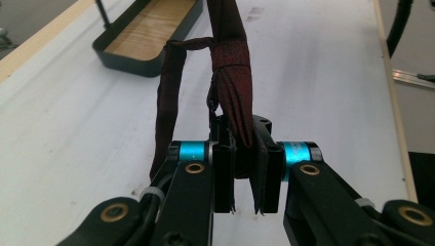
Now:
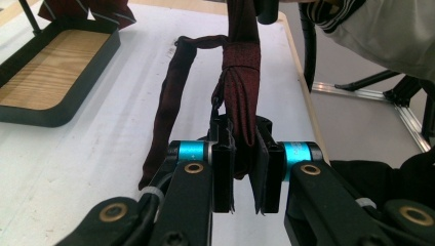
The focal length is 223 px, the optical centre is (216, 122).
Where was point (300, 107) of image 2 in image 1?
[380, 84]
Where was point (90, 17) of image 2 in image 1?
out of view
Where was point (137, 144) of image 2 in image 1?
hidden
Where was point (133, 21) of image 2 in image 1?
out of view
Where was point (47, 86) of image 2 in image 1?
[145, 43]
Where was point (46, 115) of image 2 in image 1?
[145, 66]
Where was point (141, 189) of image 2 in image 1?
hidden
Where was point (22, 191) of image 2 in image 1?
[129, 123]
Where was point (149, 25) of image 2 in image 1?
out of view
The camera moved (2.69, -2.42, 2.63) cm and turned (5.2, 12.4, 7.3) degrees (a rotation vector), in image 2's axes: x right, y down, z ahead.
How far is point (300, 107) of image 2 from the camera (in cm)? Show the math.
Match in image 1: (380, 84)
Lens distortion: small
Corrected for the turn = (380, 84) rotated by (-5.2, -12.4, -7.3) degrees = (310, 93)
Shift in y = 93 - 107 = -14 px
Pixels from centre = 93 - 122 = -29 px
Depth = (focal length · move down - pixels from centre · move ahead) / shift = (223 · (-2.42) - (-29) · 2.63) / (-14) = (-539.66 - (-76.27)) / (-14) = -463.39 / (-14) = 33.1 cm
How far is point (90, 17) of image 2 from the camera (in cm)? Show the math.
Match in image 1: out of view, so can't triangulate
Depth ≈ 36.4 cm
